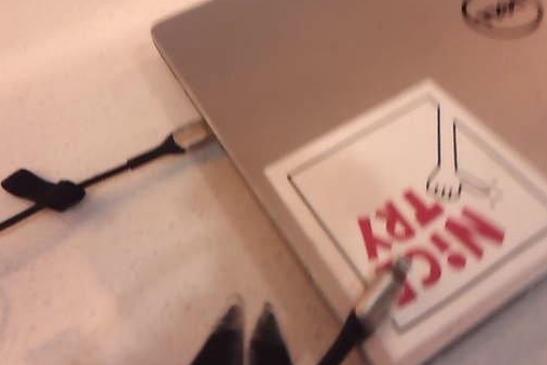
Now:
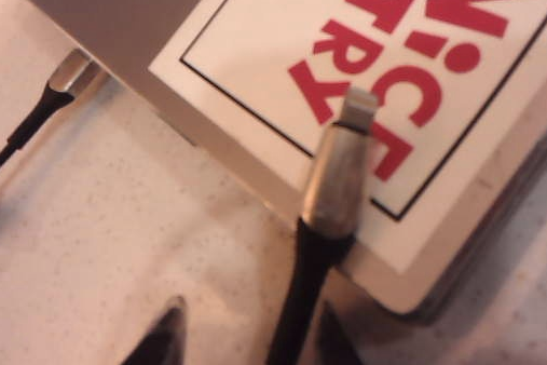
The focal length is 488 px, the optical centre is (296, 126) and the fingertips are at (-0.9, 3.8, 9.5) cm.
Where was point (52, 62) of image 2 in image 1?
[161, 110]
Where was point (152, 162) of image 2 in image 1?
[227, 221]
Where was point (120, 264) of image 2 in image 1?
[186, 280]
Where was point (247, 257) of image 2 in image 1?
[281, 311]
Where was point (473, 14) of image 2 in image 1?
[469, 239]
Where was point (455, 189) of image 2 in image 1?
[434, 328]
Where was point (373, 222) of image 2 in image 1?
[386, 328]
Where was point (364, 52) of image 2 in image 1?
[405, 230]
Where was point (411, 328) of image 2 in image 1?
out of view
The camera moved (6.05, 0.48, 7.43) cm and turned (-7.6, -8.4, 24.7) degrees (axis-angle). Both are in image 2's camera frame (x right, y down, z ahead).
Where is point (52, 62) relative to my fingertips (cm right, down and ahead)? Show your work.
Same point in image 1: (161, 110)
Lens distortion: small
Corrected for the turn = (161, 110) rotated by (7.6, 8.4, -24.7) degrees = (225, 90)
Parallax in x = 225 - 52 = 173 px
Pixels from centre = 225 - 296 = -71 px
Depth = (focal length × move right - pixels from centre × move ahead) / parallax = (488 × 6.05 - (-71) × 7.43) / 173 = (2952.4 - (-527.53)) / 173 = 3479.93 / 173 = 20.1 cm
Right of the camera = (x - centre x) × depth / focal length = (52 - 296) × 20.1 / 488 = -10.1 cm
Down from the camera = (y - centre y) × depth / focal length = (62 - 126) × 20.1 / 488 = -2.6 cm
Offset = (right, down, depth) - fingertips = (-10.1, -2.6, 20.1) - (-0.9, 3.8, 9.5) = (-9.2, -6.4, 10.6) cm
Between the fingers? no
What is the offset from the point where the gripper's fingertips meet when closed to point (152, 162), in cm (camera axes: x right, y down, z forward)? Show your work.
Same point in image 1: (227, 221)
Lens distortion: small
Corrected for the turn = (227, 221) rotated by (7.6, 8.4, -24.7) degrees = (329, 161)
Parallax in x = 329 - 152 = 177 px
Pixels from centre = 329 - 296 = 33 px
Depth = (focal length × move right - pixels from centre × move ahead) / parallax = (488 × 6.05 - 33 × 7.43) / 177 = (2952.4 - 245.19) / 177 = 2707.21 / 177 = 15.3 cm
Right of the camera = (x - centre x) × depth / focal length = (152 - 296) × 15.3 / 488 = -4.5 cm
Down from the camera = (y - centre y) × depth / focal length = (162 - 126) × 15.3 / 488 = 1.1 cm
Offset = (right, down, depth) - fingertips = (-4.5, 1.1, 15.3) - (-0.9, 3.8, 9.5) = (-3.6, -2.7, 5.8) cm
Between the fingers? no
